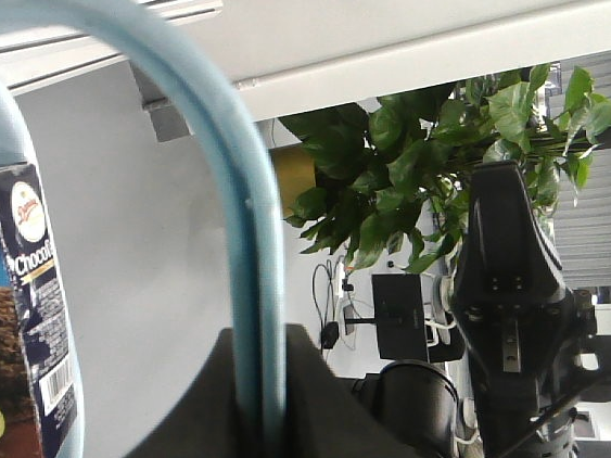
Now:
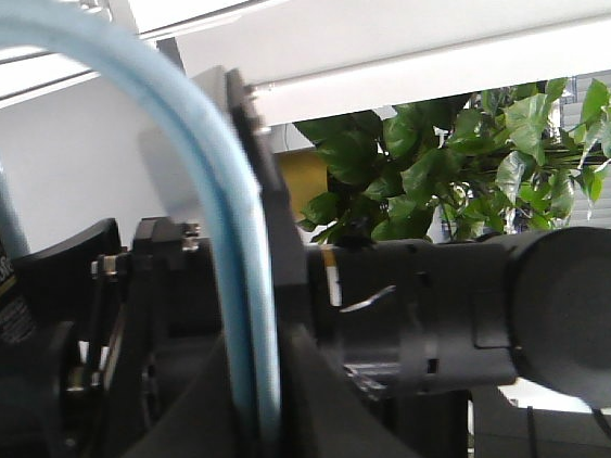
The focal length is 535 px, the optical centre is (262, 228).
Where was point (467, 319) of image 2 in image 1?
moved
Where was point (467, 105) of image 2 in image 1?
[451, 96]
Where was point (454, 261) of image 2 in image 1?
moved
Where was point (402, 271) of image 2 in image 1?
moved
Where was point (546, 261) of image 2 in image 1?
moved
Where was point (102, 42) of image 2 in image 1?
moved
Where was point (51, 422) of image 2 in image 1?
moved
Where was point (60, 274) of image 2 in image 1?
moved
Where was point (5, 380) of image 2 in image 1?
moved
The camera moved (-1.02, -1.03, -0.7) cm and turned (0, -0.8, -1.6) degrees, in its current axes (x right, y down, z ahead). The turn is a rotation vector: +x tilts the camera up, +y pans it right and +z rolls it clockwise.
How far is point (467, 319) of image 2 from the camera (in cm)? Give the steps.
In image 1: it moved, so can't triangulate
Estimated depth ≈ 19.2 cm
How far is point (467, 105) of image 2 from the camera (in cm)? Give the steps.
In image 1: (451, 96)
Lens distortion: small
With the camera's turn undone = (451, 96) rotated by (0, 0.8, 1.6) degrees = (463, 101)
Parallax in x = 463 - 467 = -4 px, too small to triangulate
Estimated depth ≈ 139.2 cm
